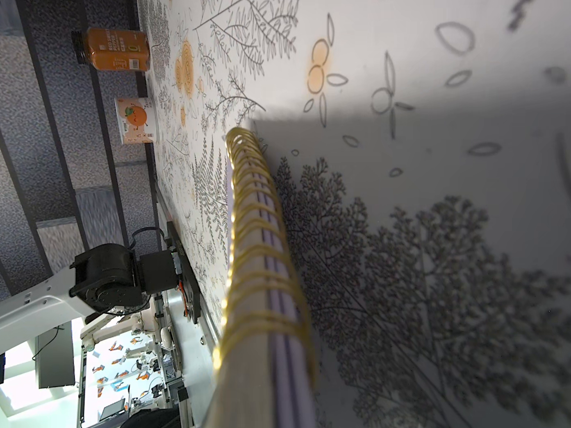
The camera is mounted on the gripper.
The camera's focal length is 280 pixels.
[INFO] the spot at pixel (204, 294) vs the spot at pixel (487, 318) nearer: spot at pixel (487, 318)
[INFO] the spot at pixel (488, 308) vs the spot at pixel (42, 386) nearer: spot at pixel (488, 308)
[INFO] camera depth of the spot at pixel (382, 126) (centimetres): 8.4
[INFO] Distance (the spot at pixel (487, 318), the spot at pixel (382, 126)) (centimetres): 5.1
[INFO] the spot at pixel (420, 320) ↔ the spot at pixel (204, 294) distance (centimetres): 29.9
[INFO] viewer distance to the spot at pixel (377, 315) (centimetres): 9.7
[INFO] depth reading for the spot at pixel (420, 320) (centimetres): 8.3
